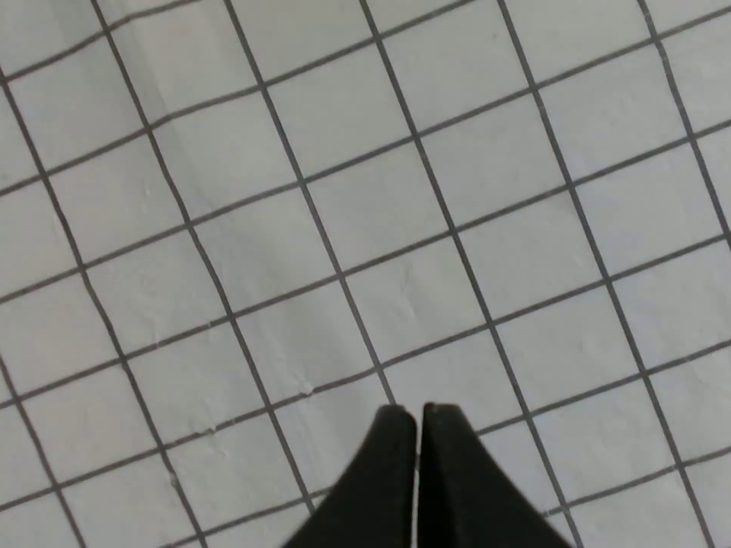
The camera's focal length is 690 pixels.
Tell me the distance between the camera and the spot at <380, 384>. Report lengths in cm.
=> Seen from the camera, the spot at <380, 384> lies at a depth of 27.6 cm.
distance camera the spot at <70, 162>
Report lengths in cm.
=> The distance between the lens and the spot at <70, 162> is 28.5 cm.
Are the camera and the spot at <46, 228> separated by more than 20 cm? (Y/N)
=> Y
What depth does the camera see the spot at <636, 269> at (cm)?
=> Seen from the camera, the spot at <636, 269> lies at a depth of 26.3 cm.
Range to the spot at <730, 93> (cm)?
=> The distance between the lens and the spot at <730, 93> is 25.5 cm.
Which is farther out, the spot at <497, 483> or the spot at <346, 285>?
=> Looking at the spot at <497, 483> and the spot at <346, 285>, the one further back is the spot at <346, 285>.
